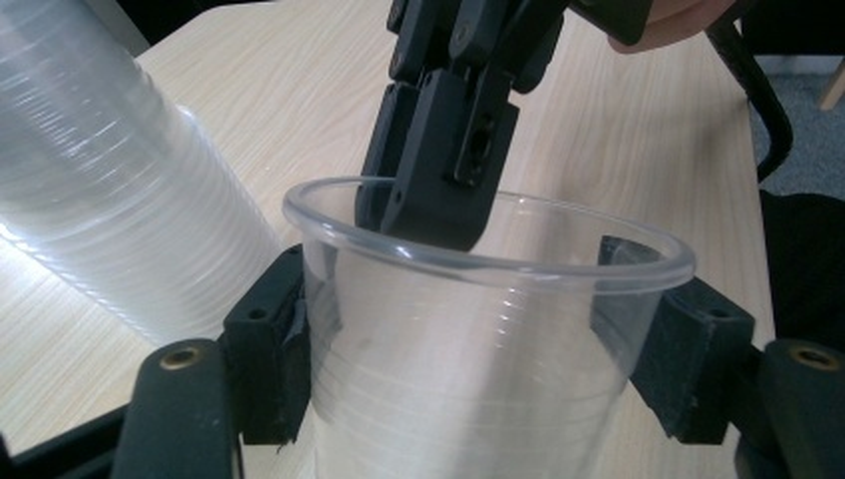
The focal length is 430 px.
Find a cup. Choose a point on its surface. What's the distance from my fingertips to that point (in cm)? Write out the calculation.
Where the fingertips would meet: pixel (459, 268), depth ≈ 11.4 cm
Cup: pixel (477, 344), depth ≈ 5.9 cm
Forward = object depth − fingertip depth = 5.9 − 11.4 = -5.5 cm
Right of the fingertips ≈ -0.2 cm
Down from the fingertips ≈ 0.7 cm
Distance = √(forward² + right² + down²) = √((-5.5)² + (-0.2)² + 0.7²) = 5.5 cm
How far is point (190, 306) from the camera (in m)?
0.165
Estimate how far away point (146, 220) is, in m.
0.139
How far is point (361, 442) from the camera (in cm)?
7.1
